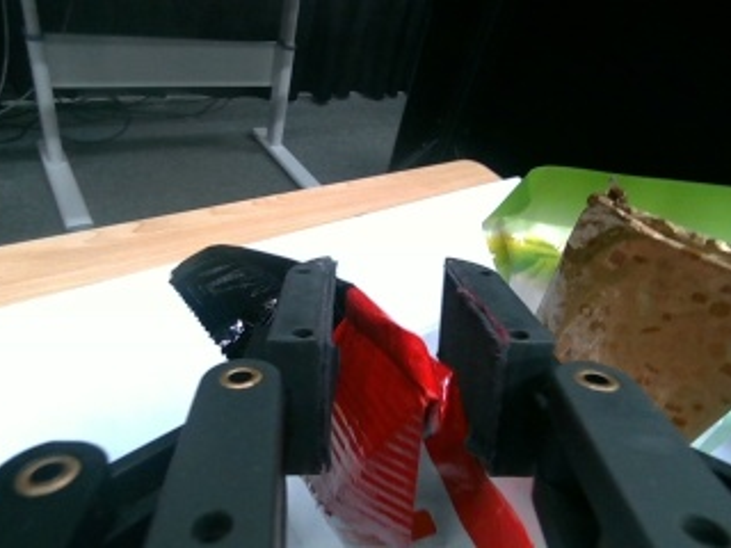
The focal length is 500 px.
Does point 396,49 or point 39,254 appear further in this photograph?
point 396,49

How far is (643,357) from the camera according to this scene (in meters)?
0.21

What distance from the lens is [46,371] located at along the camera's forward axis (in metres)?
0.29

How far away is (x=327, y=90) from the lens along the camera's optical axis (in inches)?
93.87

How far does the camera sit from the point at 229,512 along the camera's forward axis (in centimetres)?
4.7

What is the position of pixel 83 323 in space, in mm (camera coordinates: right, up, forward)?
(-187, -32, 318)

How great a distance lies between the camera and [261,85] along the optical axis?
5.620ft

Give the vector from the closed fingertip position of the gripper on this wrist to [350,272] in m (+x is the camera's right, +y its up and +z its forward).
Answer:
(-0.017, 0.009, 0.315)

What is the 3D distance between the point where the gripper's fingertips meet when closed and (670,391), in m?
0.16

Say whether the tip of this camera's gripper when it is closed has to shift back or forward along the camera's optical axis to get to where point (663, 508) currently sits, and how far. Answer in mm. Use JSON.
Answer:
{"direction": "back", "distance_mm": 64}

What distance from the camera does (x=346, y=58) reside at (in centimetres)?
234.1

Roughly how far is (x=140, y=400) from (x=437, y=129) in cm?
135.6

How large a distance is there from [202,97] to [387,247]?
1915mm

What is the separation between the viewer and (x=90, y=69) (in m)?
1.42

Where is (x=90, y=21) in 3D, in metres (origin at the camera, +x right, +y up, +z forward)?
(-0.875, 0.803, 1.523)

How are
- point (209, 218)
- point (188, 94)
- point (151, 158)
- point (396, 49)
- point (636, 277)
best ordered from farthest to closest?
point (396, 49) → point (188, 94) → point (151, 158) → point (209, 218) → point (636, 277)

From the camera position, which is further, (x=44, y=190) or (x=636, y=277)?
(x=44, y=190)

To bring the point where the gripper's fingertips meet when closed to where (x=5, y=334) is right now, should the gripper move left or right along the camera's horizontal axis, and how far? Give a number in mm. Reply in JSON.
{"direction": "left", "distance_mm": 229}

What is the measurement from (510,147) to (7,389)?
1.21 meters

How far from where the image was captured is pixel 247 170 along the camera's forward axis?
1.76 meters

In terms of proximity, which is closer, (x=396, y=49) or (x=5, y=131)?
(x=5, y=131)

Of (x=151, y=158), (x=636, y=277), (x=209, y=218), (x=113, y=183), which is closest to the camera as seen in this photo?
(x=636, y=277)

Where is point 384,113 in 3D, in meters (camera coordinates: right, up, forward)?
(0.095, 0.809, 2.497)

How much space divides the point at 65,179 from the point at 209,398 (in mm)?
1630

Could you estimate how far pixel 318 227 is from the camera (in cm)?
46.7

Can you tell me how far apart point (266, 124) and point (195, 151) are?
393 millimetres

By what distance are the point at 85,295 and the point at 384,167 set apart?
1796 mm
